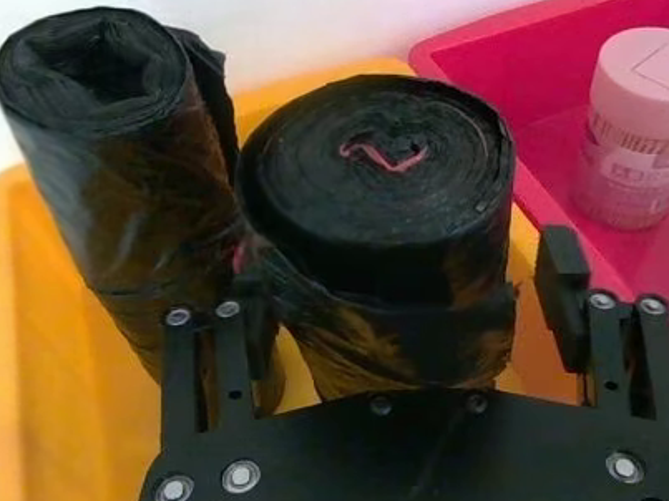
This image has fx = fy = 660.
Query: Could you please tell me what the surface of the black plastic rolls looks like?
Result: It is shiny and wrinkled.
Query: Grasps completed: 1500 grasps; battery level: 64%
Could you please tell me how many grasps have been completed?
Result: 1500 grasps have been completed.
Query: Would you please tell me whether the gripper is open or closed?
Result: It is open.
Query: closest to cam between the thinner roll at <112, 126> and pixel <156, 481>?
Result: Pixel <156, 481>.
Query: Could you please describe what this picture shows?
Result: A black gripper is reaching towards two rolls of black plastic bags in a yellow bin, next to a pink bin holding a small container with a pink lid.
